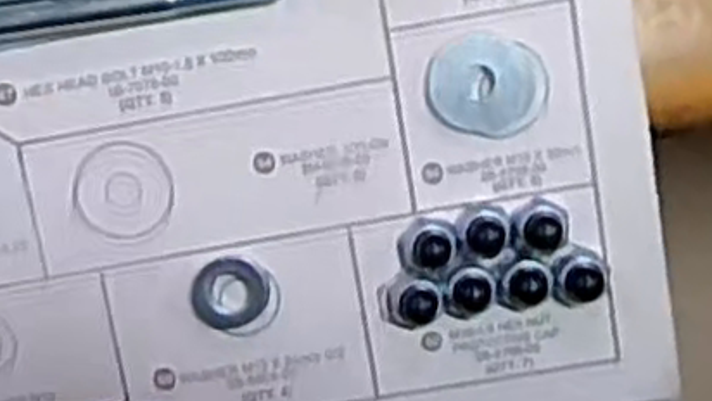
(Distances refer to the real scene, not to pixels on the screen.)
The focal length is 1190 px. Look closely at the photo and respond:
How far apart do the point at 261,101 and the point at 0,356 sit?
0.117 metres

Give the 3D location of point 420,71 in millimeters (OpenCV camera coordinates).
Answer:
(20, -39, 369)

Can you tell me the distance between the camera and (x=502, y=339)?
1.261ft

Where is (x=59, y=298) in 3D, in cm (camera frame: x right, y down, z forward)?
(-9.4, 3.1, 37.2)

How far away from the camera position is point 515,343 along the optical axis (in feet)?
1.262

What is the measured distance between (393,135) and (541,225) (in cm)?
5.3

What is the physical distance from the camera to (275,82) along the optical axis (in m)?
0.368

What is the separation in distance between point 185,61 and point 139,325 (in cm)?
8.5

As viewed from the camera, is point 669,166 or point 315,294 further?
point 669,166

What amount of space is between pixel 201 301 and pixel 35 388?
0.206 ft

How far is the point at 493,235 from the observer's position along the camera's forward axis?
365 millimetres

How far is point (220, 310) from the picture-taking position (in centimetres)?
37.1

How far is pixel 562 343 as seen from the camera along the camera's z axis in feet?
1.262

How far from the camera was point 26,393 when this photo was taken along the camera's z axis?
1.238 ft

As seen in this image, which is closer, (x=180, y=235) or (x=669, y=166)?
(x=180, y=235)

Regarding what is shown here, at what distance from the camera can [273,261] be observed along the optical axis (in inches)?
14.81

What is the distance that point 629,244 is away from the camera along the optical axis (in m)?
0.379

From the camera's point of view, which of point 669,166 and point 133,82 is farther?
point 669,166

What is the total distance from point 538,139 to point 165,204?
11.8cm

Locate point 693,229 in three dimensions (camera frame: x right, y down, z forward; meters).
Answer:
(0.310, 0.027, 1.119)

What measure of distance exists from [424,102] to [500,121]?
0.078 feet
